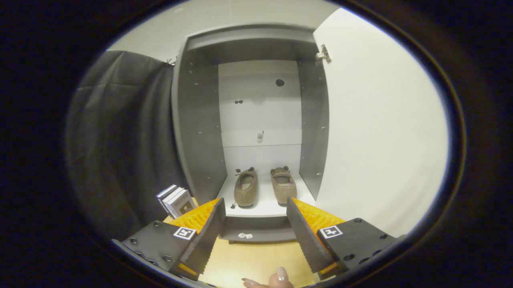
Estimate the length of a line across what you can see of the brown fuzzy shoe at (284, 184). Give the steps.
Actual size ~ 7.2 cm
Opposite edges: (273, 188), (295, 182)
Size in pixels = sqrt((295 - 273)**2 + (188 - 182)**2) = 23 px
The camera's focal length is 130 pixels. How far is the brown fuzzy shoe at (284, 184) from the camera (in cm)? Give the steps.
Distance from the camera = focal length * actual size / size in pixels = 130 * 7.2 / 23 = 40.7 cm
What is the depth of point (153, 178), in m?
0.639
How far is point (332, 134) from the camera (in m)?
0.277
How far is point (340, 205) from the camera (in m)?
0.219
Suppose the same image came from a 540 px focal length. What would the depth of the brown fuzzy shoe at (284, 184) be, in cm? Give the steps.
Distance from the camera = focal length * actual size / size in pixels = 540 * 7.2 / 23 = 169.0 cm
